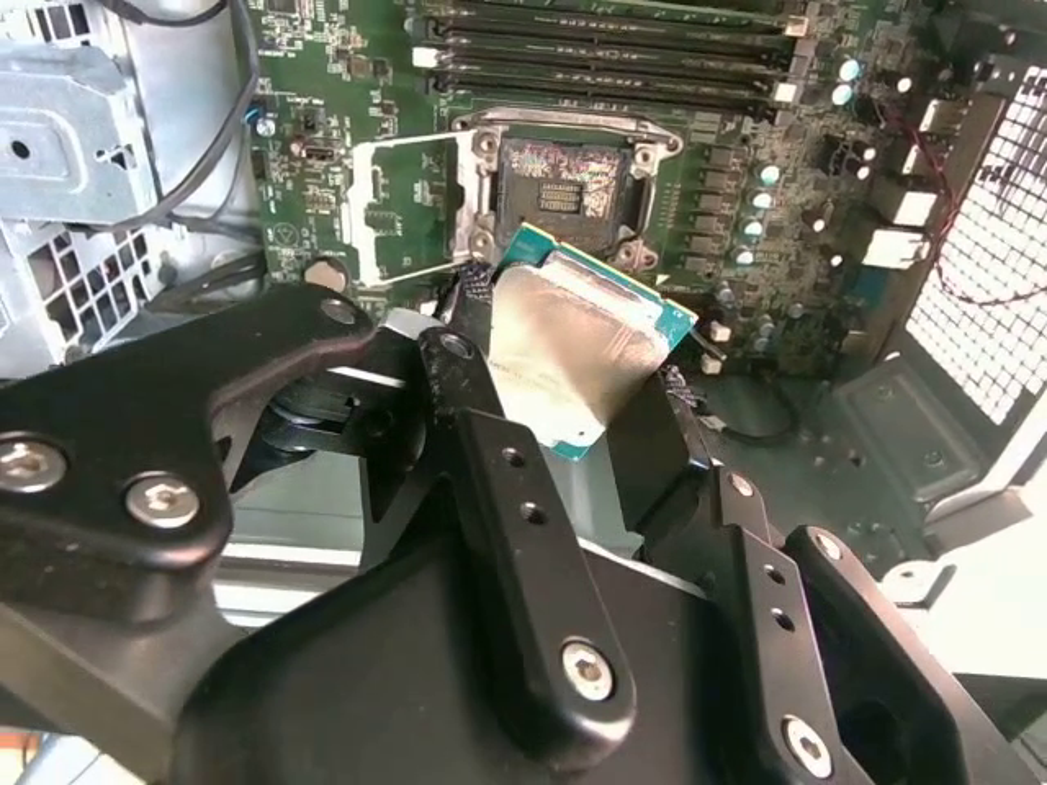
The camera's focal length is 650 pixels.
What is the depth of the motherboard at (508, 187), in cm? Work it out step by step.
Actual size ≈ 29.9 cm
Endpoints: (259, 187), (930, 187)
Size in the image = 930 - 259 = 671 px
Depth = focal length * actual size / size in the image = 650 * 29.9 / 671 = 29.0 cm
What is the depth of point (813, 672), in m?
0.077
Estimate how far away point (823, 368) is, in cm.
35.5
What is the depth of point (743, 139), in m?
0.287
